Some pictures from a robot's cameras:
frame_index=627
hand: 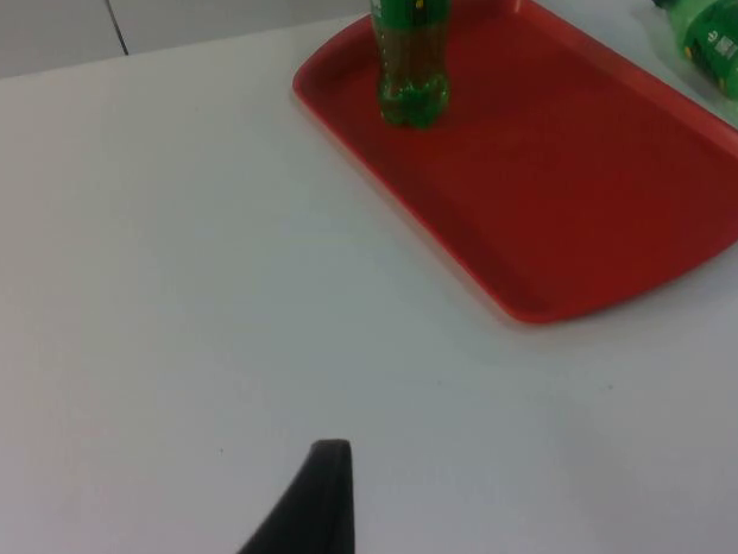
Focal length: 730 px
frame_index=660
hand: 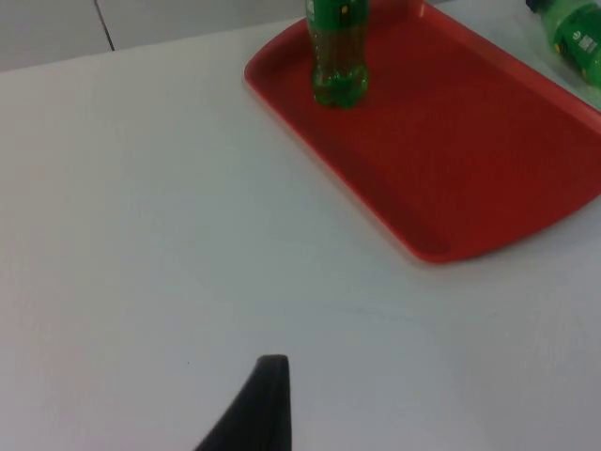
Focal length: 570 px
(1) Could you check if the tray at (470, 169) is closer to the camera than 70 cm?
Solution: yes
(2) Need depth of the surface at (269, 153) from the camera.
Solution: approx. 58.1 cm
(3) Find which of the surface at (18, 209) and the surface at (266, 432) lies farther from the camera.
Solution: the surface at (18, 209)
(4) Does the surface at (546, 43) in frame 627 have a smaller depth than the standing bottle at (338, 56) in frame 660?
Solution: no
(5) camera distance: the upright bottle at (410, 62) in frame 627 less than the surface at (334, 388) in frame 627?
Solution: no
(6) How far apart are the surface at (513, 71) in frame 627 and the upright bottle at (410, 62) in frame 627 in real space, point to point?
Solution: approx. 13.4 cm
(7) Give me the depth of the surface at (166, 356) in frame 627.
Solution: approx. 48.4 cm
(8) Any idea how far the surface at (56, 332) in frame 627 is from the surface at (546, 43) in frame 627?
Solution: approx. 49.2 cm
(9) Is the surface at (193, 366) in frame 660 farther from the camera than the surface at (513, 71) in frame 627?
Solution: no
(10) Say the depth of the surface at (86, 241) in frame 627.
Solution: approx. 55.7 cm
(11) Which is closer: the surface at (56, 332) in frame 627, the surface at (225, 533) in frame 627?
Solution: the surface at (225, 533) in frame 627
